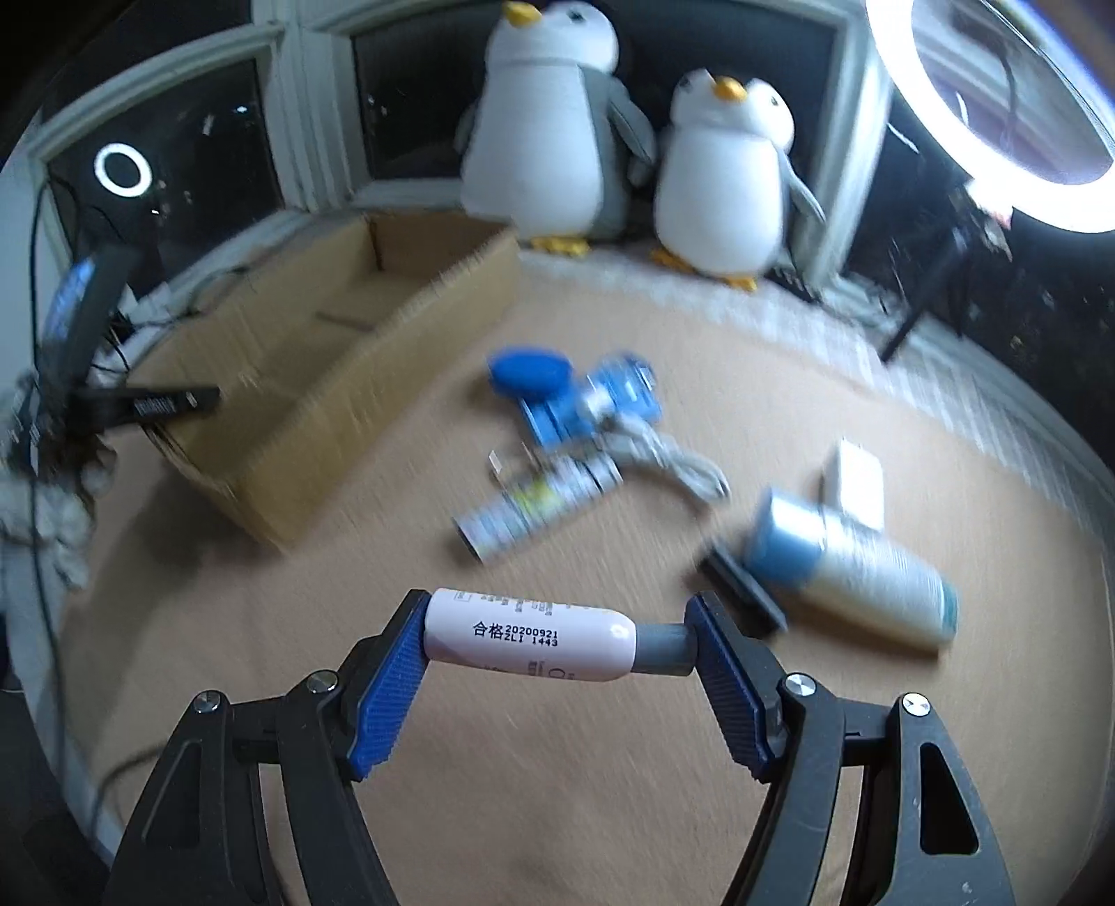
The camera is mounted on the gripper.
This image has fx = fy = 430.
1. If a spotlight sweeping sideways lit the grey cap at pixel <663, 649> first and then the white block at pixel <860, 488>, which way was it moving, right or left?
Right.
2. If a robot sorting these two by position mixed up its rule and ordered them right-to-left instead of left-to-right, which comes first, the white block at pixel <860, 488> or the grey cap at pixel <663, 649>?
The white block.
